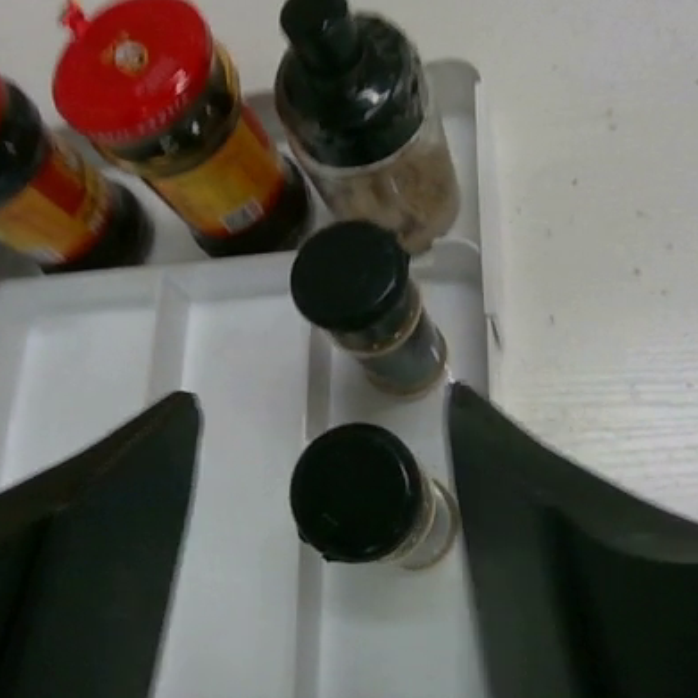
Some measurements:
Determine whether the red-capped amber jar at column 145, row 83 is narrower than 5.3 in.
Yes.
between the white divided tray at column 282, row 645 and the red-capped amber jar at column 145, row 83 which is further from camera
The white divided tray.
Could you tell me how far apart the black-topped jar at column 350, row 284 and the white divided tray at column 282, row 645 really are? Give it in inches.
6.7 in.
